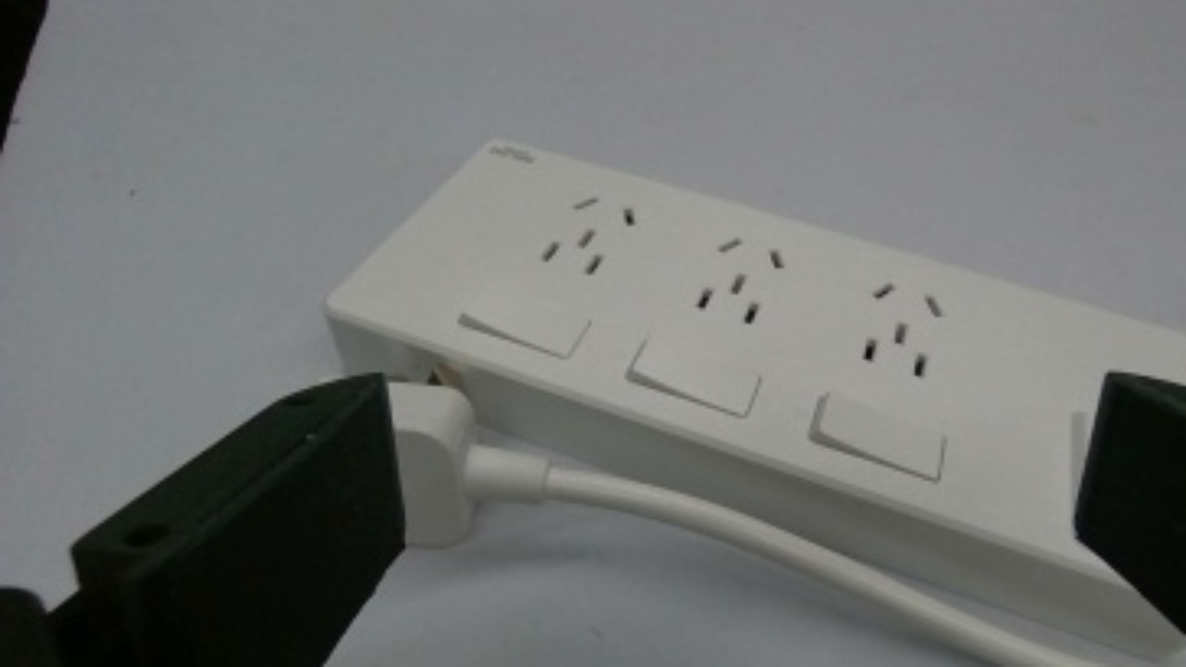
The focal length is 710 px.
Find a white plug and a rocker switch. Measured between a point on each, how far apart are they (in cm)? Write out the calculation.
White plug: pixel (442, 446), depth ≈ 14.0 cm
Rocker switch: pixel (697, 374), depth ≈ 16.7 cm
Offset across the image ≈ 5.3 cm
Depth offset = 16.7 - 14.0 = 2.7 cm
Distance = sqrt(offset across the image^2 + depth offset^2) = sqrt(5.3^2 + 2.7^2) = 5.9 cm
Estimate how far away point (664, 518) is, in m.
0.15
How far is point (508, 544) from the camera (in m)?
0.16
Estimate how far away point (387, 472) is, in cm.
8.6
